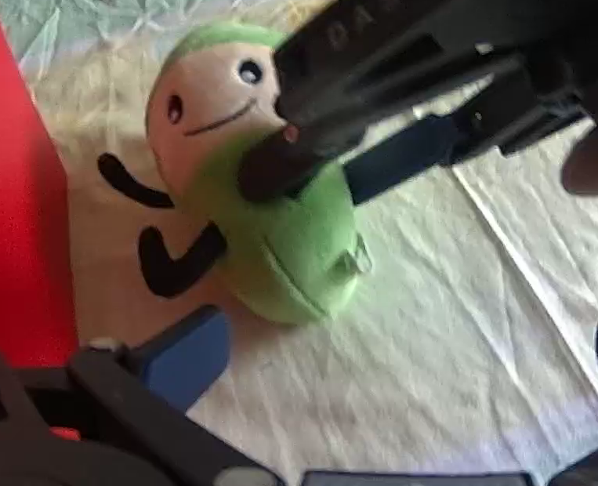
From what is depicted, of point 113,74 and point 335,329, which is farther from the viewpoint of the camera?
point 113,74

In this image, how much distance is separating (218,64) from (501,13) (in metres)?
0.131

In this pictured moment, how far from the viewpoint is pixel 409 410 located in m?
0.208

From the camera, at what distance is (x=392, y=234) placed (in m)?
0.252

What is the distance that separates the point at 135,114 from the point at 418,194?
16.3cm

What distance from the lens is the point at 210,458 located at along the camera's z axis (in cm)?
7.2

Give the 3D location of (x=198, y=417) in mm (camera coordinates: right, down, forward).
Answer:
(-40, 67, 217)

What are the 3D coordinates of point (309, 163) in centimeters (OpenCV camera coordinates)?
(0.3, -2.4, 17.3)

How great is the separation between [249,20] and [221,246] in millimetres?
199

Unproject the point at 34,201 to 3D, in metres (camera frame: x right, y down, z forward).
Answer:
(-0.114, -0.014, 0.231)

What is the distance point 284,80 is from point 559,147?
191 mm

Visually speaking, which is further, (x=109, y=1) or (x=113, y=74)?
(x=109, y=1)

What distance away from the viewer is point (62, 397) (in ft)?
0.303

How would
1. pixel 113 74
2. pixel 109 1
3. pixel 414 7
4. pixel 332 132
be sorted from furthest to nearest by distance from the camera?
pixel 109 1, pixel 113 74, pixel 332 132, pixel 414 7

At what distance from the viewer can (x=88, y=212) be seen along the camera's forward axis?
0.910 feet

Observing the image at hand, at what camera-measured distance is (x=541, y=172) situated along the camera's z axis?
0.856 ft

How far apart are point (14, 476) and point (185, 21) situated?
13.63 inches

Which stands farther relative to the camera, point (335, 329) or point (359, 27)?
point (335, 329)

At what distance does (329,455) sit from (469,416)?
53 mm

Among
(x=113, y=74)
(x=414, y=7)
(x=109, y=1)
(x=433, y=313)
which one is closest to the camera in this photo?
(x=414, y=7)

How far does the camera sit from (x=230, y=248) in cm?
20.1

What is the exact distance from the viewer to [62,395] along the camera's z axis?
92 mm

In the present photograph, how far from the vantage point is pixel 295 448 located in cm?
20.6
